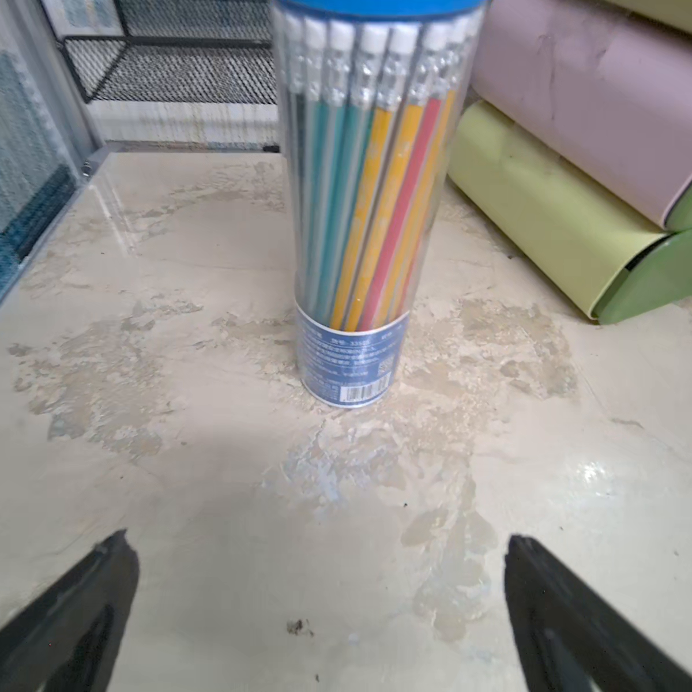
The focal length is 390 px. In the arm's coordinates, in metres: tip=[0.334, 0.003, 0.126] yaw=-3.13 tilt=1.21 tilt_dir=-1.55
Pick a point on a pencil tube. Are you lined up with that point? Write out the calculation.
Pencil tube: at (356, 240)
Spot straight below the gripper: (326, 628)
Gap right in the picture ≈ 0.013 m
Gap up in the picture ≈ 0.105 m
Picture right, in the arm's axes = (cos(yaw), sin(yaw)) = (cos(-3.13), sin(-3.13)) = (-1.000, -0.012)
Picture up, in the arm's axes = (-sin(yaw), cos(yaw)) = (0.012, -1.000)
Move = gap right × picture right + gap up × picture up = 0.013 × (-1.000, -0.012) + 0.105 × (0.012, -1.000) = (-0.012, -0.105) m
Target = tip + move = (0.334, 0.003) + (-0.012, -0.105) = (0.322, -0.102) m
Distance to move = √((-0.012)² + (-0.105)²) = 0.106 m
Lined up (within 0.02 m)? 0.106 ≥ 0.02, so no
